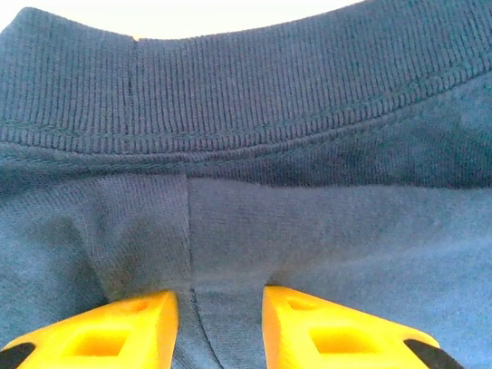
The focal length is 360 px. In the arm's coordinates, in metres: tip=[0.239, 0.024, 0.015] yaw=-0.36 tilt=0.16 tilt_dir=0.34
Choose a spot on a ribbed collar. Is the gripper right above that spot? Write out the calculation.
Ribbed collar: pixel (228, 88)
Spot straight below the gripper: (217, 305)
Error right in the image ≈ 0.004 m
Error up in the image ≈ 0.055 m
Image right, in the arm's axes = (cos(yaw), sin(yaw)) = (cos(-0.36), sin(-0.36)) = (0.936, -0.352)
Image up, in the arm's axes = (-sin(yaw), cos(yaw)) = (0.352, 0.936)
Move = error right * image right + error up * image up = 0.004 * (0.936, -0.352) + 0.055 * (0.352, 0.936) = (0.023, 0.050) m
New position = tip + move = (0.239, 0.024) + (0.023, 0.050) = (0.262, 0.074) m
Length of the move = sqrt(0.023^2 + 0.050^2) = 0.055 m
Lined up (within 0.02 m)? 0.055 >= 0.02, so no
